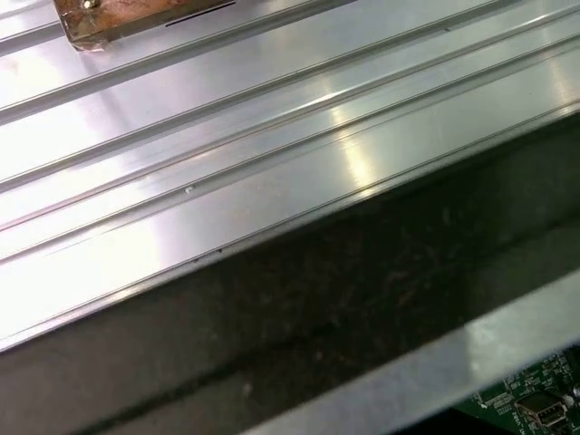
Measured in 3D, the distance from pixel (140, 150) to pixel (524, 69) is 24 centimeters.
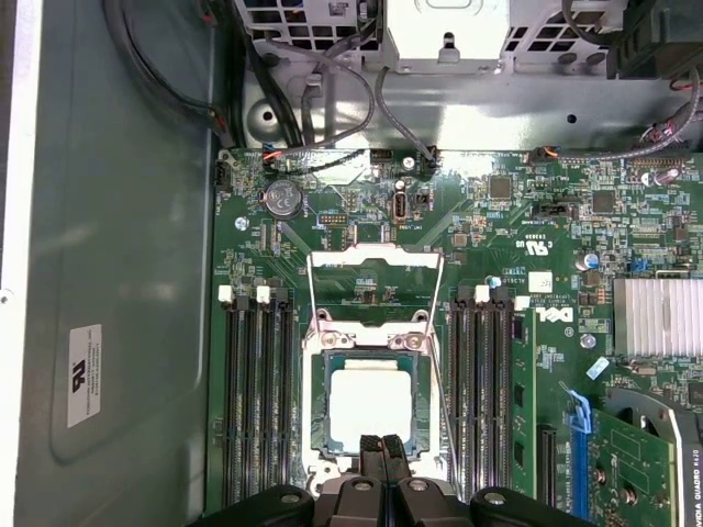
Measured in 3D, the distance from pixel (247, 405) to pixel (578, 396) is 18 centimeters.
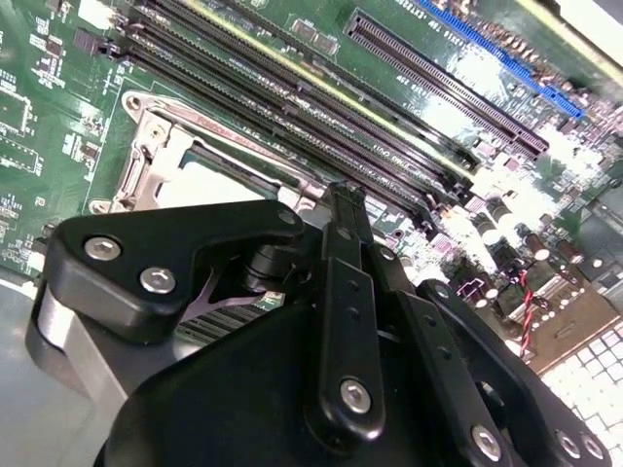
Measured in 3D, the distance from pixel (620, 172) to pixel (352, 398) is 17 centimeters.
